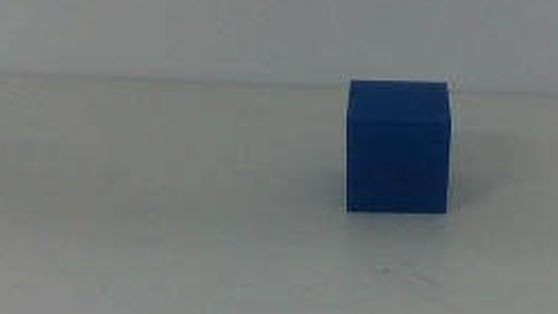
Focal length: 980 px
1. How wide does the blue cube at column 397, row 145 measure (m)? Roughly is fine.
It measures about 0.05 m.
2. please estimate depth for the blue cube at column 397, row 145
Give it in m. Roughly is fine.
0.47 m or so.
